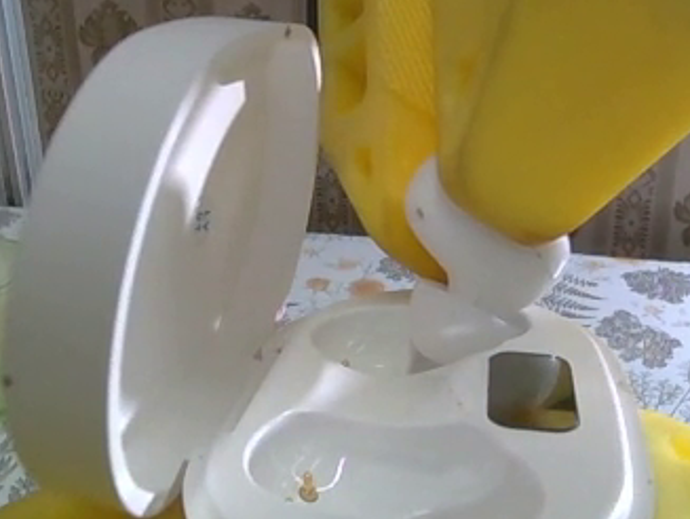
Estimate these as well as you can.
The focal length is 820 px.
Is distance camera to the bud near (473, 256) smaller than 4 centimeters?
No.
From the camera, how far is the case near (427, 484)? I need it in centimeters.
7.8 centimeters.
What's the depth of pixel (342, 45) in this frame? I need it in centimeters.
11.6 centimeters.
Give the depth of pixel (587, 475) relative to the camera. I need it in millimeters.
74 millimeters.
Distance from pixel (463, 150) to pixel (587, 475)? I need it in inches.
1.3 inches.
